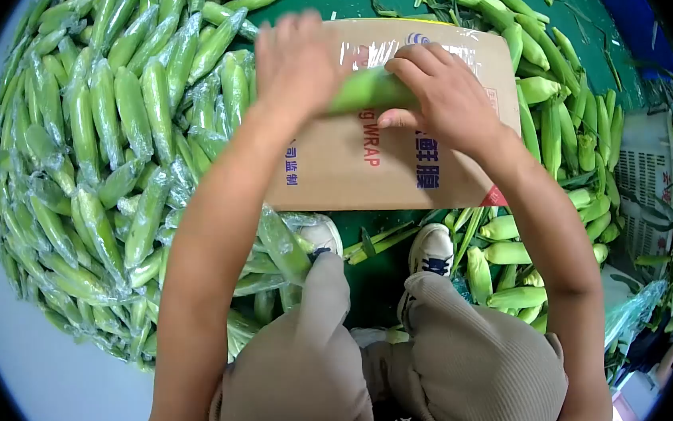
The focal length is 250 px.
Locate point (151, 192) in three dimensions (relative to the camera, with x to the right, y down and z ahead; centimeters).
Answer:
(-30.7, -2.9, 32.2)

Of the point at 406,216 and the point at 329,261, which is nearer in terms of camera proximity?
the point at 329,261

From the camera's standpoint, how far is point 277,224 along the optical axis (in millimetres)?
366

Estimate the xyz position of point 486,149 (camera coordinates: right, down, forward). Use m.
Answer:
(0.157, -0.063, 0.216)

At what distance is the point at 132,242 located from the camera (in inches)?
13.05

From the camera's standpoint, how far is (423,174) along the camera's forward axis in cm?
33.7

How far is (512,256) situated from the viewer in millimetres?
515

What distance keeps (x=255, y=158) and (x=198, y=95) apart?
342 mm

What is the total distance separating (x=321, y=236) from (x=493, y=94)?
0.434 meters

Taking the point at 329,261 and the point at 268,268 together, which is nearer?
the point at 329,261

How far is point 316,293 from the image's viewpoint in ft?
1.064

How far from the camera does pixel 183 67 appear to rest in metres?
0.375

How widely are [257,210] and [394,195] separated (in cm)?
19.4

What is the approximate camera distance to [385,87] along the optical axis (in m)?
0.272

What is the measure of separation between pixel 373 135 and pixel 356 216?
0.834 feet

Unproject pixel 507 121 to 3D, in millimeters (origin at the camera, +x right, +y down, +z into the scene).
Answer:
(276, -142, 304)

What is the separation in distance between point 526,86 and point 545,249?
0.390 meters

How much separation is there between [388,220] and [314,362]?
0.413 metres

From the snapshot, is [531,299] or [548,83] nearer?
[548,83]

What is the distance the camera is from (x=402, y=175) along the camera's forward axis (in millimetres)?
340

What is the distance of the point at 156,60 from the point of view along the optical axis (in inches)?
12.28
